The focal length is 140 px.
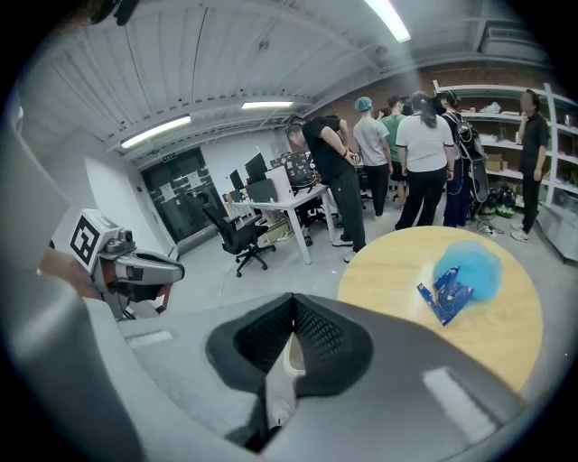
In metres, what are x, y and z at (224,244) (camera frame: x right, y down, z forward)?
(-0.848, 0.216, 1.591)

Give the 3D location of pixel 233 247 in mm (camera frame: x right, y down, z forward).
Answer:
(-693, 236, 1520)

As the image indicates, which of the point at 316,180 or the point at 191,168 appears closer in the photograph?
the point at 316,180

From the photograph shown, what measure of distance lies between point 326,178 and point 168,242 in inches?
163.69

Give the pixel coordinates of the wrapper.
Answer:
(443, 295)

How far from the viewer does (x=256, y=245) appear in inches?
85.27

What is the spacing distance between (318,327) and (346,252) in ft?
5.182

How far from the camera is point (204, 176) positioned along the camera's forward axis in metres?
3.608

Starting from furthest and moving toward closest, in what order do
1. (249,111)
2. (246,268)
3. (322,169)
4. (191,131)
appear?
(249,111) → (191,131) → (246,268) → (322,169)

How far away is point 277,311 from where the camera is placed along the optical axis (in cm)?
8.4

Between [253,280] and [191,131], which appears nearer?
[253,280]

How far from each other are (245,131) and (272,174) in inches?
145.52

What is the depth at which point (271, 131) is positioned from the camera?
14.344 ft

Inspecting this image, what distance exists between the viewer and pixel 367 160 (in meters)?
1.530

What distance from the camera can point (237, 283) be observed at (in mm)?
1582

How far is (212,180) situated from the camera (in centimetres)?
375.3

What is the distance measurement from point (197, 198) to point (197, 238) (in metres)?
2.887

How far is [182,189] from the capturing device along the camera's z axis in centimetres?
334.4
